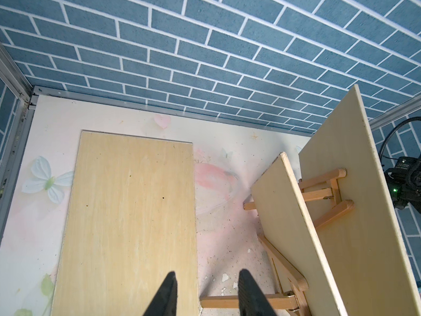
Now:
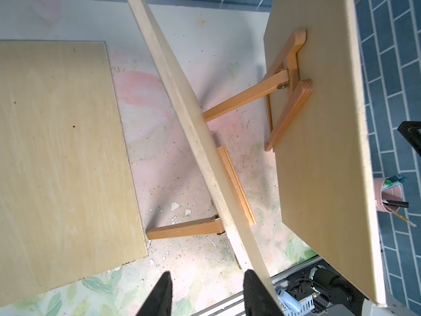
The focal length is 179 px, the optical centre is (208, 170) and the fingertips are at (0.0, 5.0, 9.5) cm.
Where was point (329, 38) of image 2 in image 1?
[365, 183]
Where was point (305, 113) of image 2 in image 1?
[347, 220]
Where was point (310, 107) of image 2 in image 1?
[353, 218]
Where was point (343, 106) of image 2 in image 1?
[383, 227]
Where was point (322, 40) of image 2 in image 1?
[360, 179]
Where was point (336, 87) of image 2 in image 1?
[375, 213]
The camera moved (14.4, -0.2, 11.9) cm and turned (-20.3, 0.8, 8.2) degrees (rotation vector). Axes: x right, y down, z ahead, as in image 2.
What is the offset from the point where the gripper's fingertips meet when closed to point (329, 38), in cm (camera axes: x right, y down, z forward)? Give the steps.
In image 1: (365, 183)
Lens distortion: small, but non-square pixels can throw off triangulation
Depth ≈ 19.8 cm
Right of the camera ≈ 13.3 cm
Down from the camera ≈ -13.7 cm
From the fingertips = (right, down, depth) - fingertips = (13.3, -13.7, 19.8) - (0.0, 5.0, 9.5) = (13.3, -18.7, 10.3) cm
Between the fingers? no
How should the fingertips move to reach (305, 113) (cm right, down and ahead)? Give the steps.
In image 1: (347, 220)
Lens distortion: small
Without the rotation = (347, 220) rotated by (20.3, -0.8, -8.2) degrees = (342, 136)
Shift in x = 342 - 305 = 37 px
Pixels from centre = 342 - 208 = 134 px
Depth = (focal length · move right - pixels from centre · move ahead) / shift = (179 · 14.4 - 134 · 11.9) / 37 = (2577.6 - 1594.6) / 37 = 983 / 37 = 26.6 cm
Right of the camera ≈ 14.4 cm
Down from the camera ≈ -7.9 cm
From the fingertips = (right, down, depth) - fingertips = (14.4, -7.9, 26.6) - (0.0, 5.0, 9.5) = (14.4, -12.9, 17.1) cm
Between the fingers? no
